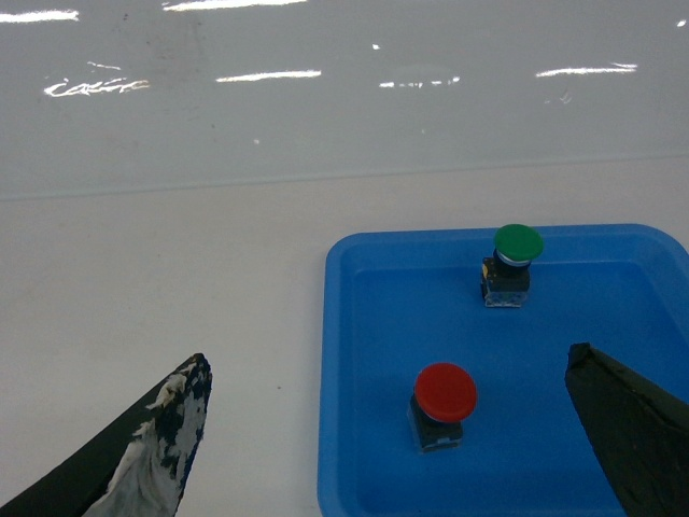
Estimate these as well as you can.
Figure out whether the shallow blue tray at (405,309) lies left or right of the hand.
Right.
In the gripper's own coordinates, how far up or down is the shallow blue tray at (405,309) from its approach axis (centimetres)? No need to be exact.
16 centimetres down.
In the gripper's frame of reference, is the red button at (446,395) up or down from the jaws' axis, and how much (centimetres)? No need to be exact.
13 centimetres down.
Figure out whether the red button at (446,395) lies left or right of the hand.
Right.
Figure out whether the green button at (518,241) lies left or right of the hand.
Right.
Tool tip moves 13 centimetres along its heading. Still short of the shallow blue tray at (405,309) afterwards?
Yes.
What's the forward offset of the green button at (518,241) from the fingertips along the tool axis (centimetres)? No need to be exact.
~23 centimetres.
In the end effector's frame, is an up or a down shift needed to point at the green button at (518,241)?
Down.
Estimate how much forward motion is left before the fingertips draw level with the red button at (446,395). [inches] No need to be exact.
~4 inches.
